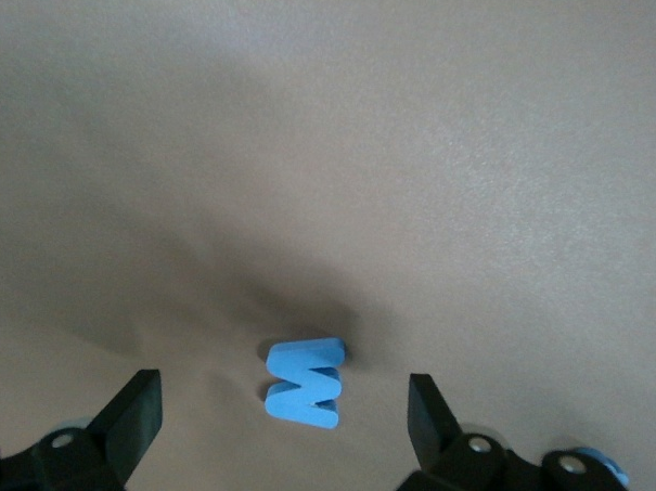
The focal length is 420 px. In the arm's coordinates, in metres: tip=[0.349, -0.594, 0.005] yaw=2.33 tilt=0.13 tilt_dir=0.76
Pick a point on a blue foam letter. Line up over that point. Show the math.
Blue foam letter: pixel (300, 399)
Going straight down, the gripper lands at: (287, 383)
Gap right in the picture ≈ 0.005 m
Gap up in the picture ≈ -0.008 m
Picture right, in the arm's axes = (cos(yaw), sin(yaw)) = (cos(2.33), sin(2.33)) = (-0.688, 0.725)
Picture up, in the arm's axes = (-sin(yaw), cos(yaw)) = (-0.725, -0.688)
Move = gap right × picture right + gap up × picture up = 0.005 × (-0.688, 0.725) + (-0.008) × (-0.725, -0.688) = (0.002, 0.009) m
New position = tip + move = (0.349, -0.594) + (0.002, 0.009) = (0.351, -0.585) m
Distance to move = √(0.002² + 0.009²) = 0.009 m
Lined up before the move (within 0.02 m)? 0.009 < 0.02, so yes
